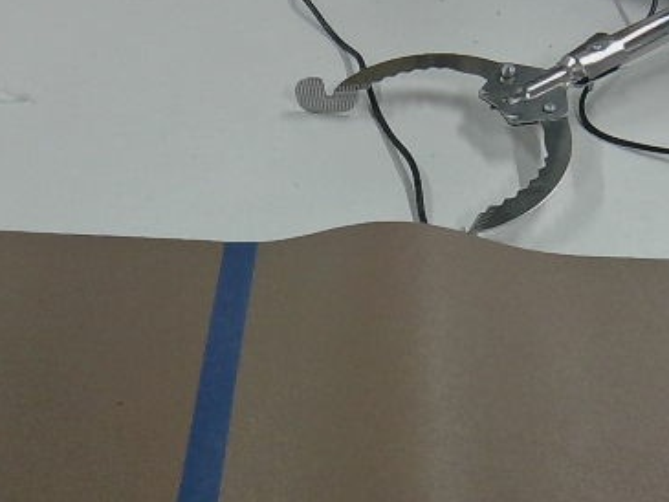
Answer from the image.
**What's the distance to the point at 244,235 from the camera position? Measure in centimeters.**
41.8cm

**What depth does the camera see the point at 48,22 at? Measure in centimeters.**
53.8cm

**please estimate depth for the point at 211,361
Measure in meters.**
0.235m

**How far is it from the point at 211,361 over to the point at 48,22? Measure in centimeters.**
37.4cm

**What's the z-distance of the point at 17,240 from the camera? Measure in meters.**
0.267m

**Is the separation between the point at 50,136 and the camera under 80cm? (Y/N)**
Y

